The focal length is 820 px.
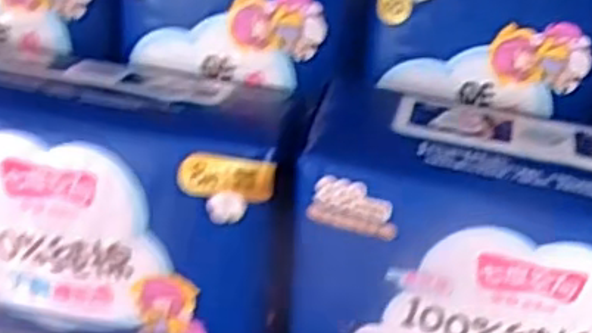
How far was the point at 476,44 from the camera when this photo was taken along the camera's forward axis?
0.272 metres

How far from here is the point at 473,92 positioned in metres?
0.278

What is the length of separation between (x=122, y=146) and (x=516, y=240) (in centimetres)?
11.3

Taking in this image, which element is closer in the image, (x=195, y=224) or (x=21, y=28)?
(x=195, y=224)

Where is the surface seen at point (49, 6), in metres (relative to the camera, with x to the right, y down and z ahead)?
(-0.086, -0.056, 0.296)

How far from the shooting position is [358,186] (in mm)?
228

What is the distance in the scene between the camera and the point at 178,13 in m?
0.287

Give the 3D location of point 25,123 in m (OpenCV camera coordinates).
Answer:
(-0.079, -0.012, 0.246)

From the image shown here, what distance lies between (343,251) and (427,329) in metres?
0.035

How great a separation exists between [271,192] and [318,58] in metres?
0.062

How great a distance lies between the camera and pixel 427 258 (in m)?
0.229

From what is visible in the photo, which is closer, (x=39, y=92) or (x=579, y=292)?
(x=579, y=292)

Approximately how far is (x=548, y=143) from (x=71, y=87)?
0.473 feet

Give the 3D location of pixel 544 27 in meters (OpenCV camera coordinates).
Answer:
(0.080, -0.045, 0.264)

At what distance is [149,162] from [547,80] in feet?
0.432

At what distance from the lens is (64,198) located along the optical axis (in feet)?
0.805

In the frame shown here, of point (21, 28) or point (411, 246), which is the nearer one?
point (411, 246)

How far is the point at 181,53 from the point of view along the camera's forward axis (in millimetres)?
288

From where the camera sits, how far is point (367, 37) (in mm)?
282

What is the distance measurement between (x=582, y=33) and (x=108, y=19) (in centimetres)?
16.2

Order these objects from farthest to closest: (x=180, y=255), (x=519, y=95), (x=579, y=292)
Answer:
(x=519, y=95) → (x=180, y=255) → (x=579, y=292)

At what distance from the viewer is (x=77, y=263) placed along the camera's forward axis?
25.5 centimetres

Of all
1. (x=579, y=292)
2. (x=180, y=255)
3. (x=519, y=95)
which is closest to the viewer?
(x=579, y=292)
